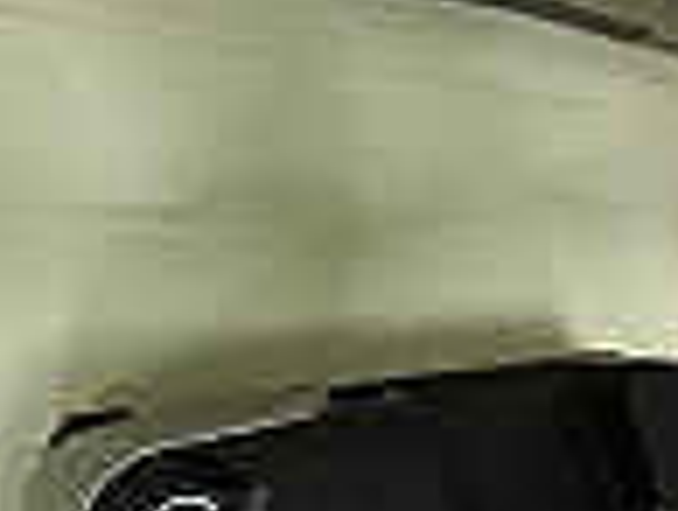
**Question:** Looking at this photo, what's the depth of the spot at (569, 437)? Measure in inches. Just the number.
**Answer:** 20.7

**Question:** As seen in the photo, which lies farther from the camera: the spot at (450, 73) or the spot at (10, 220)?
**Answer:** spot at (450, 73)

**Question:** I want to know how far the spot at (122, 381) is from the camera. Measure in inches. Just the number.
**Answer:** 24.6

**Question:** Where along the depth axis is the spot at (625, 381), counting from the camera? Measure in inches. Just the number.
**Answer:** 20.5

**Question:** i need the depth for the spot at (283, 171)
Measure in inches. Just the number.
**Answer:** 30.1

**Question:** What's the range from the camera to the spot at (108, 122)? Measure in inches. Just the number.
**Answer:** 27.3

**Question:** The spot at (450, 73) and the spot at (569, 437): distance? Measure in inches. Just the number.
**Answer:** 22.7

